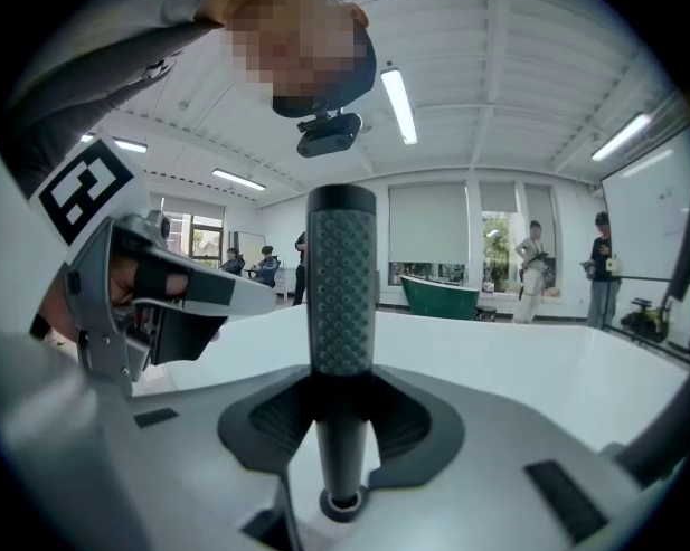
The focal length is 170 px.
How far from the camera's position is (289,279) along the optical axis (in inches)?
146.54

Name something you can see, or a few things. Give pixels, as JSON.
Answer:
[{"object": "holder", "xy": [345, 505]}]

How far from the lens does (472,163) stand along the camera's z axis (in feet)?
6.968

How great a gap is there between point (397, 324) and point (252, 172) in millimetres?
3979

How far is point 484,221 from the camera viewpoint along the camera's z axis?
2383 mm

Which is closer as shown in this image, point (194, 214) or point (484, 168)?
point (484, 168)

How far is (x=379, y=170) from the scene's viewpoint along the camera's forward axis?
9.467 feet

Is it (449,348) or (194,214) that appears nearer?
(449,348)

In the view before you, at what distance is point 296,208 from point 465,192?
3714mm

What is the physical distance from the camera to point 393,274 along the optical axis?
320.9 centimetres

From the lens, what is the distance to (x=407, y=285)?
240.4 centimetres

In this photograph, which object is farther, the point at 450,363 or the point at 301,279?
the point at 301,279

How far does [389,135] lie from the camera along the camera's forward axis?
2073 mm

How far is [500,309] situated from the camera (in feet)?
7.308

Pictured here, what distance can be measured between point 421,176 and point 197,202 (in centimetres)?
515.8

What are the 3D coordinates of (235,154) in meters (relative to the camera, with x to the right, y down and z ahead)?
(-1.850, -2.065, 2.216)

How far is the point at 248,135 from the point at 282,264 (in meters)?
3.002

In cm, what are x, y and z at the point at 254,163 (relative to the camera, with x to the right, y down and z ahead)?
(-166.3, -207.6, 257.6)
